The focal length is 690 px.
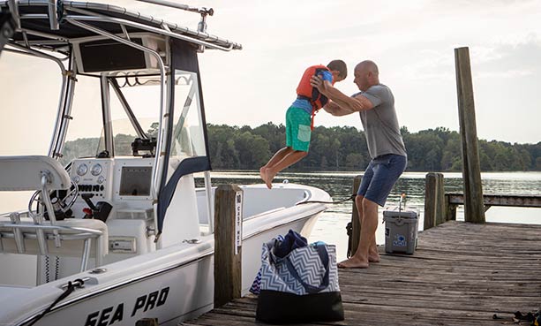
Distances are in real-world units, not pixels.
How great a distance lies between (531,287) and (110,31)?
4.15 metres

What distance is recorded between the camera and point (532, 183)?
4453cm

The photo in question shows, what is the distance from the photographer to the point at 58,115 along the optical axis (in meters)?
6.29

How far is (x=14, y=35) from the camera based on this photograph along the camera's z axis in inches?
234

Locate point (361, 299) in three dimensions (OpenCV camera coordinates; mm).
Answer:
(706, 1056, 5352)

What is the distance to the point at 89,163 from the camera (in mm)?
6023

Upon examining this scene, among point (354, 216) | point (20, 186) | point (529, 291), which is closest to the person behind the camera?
point (20, 186)

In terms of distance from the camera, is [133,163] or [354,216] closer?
[133,163]

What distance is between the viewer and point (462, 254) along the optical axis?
7629 millimetres

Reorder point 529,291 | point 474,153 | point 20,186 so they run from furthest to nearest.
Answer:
point 474,153 > point 529,291 > point 20,186

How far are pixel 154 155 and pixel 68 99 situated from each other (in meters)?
1.00

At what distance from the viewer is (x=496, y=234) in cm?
941

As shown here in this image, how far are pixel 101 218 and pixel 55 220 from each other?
928mm

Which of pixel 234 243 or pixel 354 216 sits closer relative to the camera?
pixel 234 243

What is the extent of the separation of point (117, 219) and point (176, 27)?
165cm

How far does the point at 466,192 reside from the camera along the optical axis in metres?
10.7

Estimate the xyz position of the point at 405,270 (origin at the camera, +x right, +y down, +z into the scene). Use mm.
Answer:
(1280, 1021, 6527)

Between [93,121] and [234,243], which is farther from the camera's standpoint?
[93,121]

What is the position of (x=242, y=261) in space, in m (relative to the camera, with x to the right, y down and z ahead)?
(-0.26, 0.90, 6.24)

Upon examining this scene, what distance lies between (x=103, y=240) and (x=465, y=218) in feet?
24.6

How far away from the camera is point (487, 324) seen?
463cm

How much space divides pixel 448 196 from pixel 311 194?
3.13m

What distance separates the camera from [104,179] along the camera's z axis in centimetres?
588
